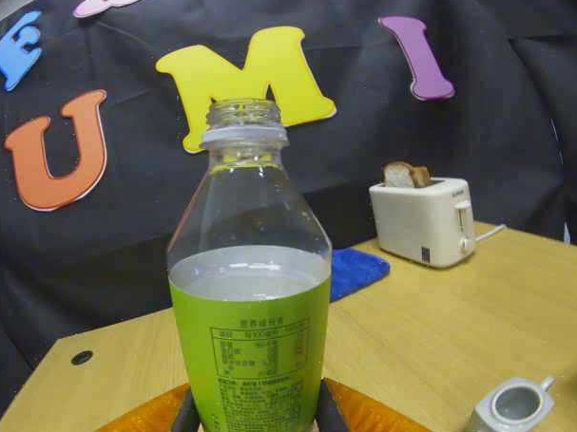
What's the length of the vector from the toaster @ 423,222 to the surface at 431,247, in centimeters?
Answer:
roughly 5.0 centimeters
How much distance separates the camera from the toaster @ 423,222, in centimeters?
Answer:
roughly 48.8 centimeters
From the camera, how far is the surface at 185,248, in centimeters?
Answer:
roughly 9.8 centimeters
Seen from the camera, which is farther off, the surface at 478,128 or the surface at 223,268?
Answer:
the surface at 478,128
